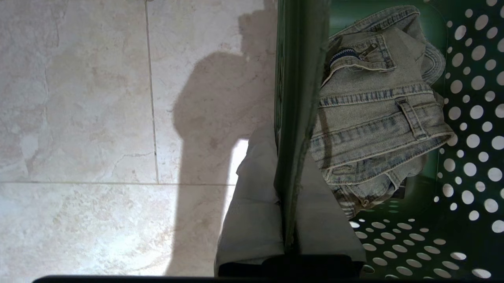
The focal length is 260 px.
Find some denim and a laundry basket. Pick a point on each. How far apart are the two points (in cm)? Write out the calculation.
Denim: at (380, 125), depth ≈ 29.8 cm
Laundry basket: at (431, 235), depth ≈ 29.4 cm
Offset in the image plane ≈ 14.2 cm
Depth offset = 29.8 − 29.4 = 0.4 cm
Distance = √(offset in the image plane² + depth offset²) = √(14.2² + 0.4²) = 14.2 cm
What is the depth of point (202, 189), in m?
0.51
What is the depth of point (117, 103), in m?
0.50
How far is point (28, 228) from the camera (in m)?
0.55
